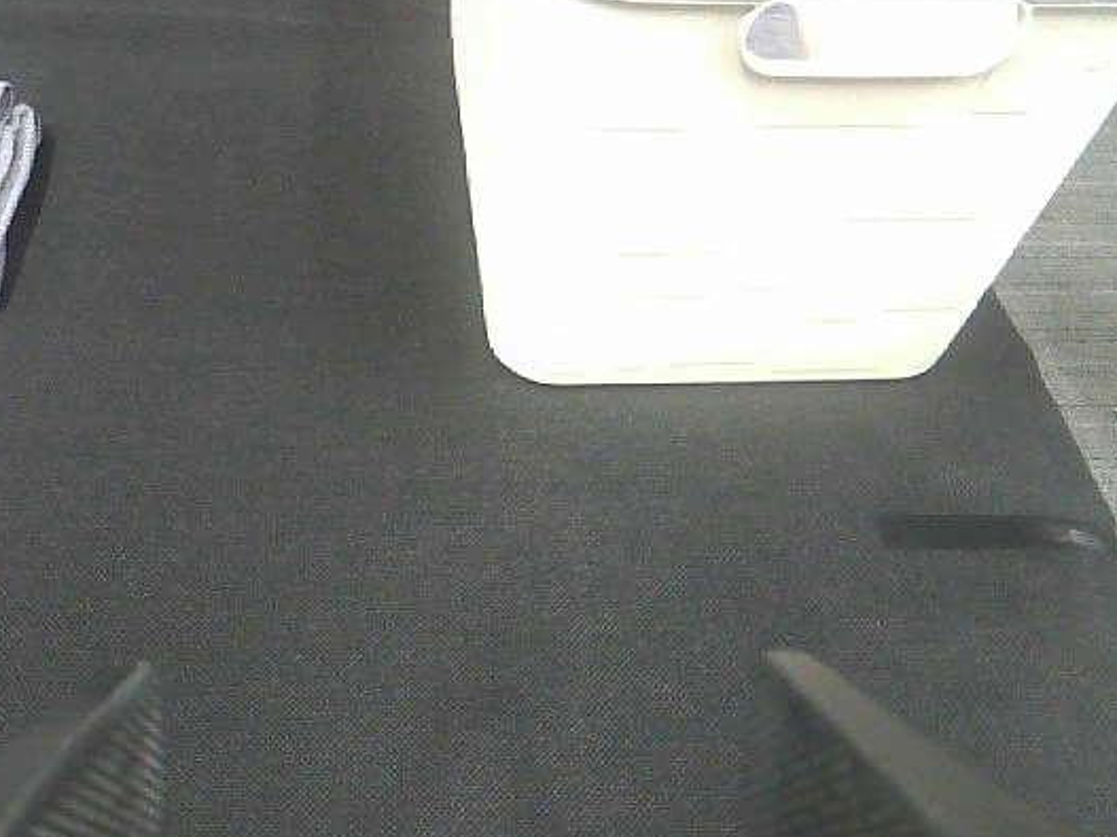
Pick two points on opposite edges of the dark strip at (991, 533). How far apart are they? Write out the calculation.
True span ~ 9.6 cm
Edges: (878, 529), (1113, 538)
Apparent span = sqrt((1113 - 878)**2 + (538 - 529)**2) = 235 px
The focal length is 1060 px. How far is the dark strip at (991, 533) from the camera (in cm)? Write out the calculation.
Distance from the camera = focal length * true span / apparent span = 1060 * 9.6 / 235 = 43.3 cm
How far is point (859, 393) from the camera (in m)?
0.491
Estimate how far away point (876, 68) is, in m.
0.339
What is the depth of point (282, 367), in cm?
48.9
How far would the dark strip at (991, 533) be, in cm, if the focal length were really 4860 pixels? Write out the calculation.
Distance from the camera = focal length * true span / apparent span = 4860 * 9.6 / 235 = 198.5 cm
